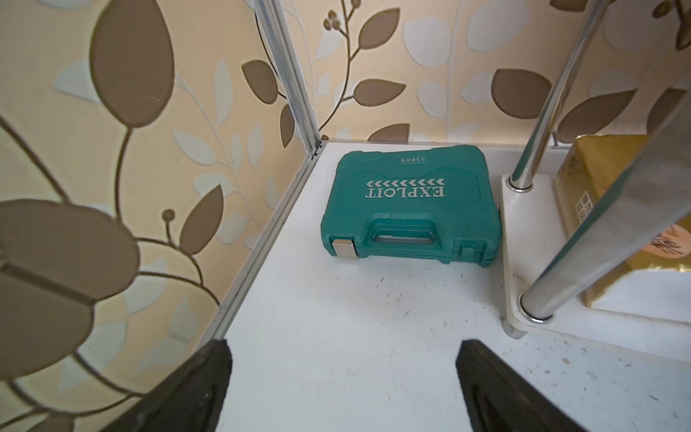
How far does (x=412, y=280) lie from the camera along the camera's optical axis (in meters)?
0.344

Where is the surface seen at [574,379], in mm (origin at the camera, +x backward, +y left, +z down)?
(-246, -236, 158)

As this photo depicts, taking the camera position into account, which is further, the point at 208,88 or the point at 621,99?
the point at 621,99

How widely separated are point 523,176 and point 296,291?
0.346m

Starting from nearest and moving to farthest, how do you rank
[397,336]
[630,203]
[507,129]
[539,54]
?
[630,203], [397,336], [539,54], [507,129]

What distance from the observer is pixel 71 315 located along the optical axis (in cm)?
24.1

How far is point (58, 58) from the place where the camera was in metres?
0.207

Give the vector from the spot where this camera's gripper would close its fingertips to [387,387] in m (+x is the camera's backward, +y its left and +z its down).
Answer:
(-0.180, -0.049, 0.134)

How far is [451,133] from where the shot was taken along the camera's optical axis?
0.506 m

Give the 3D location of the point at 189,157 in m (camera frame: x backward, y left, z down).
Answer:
(-0.329, 0.212, -0.074)

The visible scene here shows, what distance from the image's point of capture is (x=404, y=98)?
0.487m

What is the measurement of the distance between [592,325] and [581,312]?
1.1cm

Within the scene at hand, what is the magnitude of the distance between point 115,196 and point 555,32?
0.604m

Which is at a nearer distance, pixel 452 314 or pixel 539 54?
pixel 452 314

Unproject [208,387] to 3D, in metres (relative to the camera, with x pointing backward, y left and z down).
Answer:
(-0.084, 0.047, 0.056)

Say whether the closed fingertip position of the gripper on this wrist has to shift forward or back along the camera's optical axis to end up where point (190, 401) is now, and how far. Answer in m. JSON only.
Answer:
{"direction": "back", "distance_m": 0.020}

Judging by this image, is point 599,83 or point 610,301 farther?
point 599,83

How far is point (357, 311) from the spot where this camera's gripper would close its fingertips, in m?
0.251

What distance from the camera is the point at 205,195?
36.1 cm

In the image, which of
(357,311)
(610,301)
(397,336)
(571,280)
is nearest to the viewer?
(571,280)

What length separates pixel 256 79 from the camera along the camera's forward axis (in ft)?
1.405

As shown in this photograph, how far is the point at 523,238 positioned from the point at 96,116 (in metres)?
0.466

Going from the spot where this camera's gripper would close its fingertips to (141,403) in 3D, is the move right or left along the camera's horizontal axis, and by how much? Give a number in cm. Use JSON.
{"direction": "left", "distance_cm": 5.5}

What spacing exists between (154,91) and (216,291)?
0.279 m

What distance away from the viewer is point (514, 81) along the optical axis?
1.340 feet

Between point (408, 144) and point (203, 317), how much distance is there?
0.505 m

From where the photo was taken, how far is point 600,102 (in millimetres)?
395
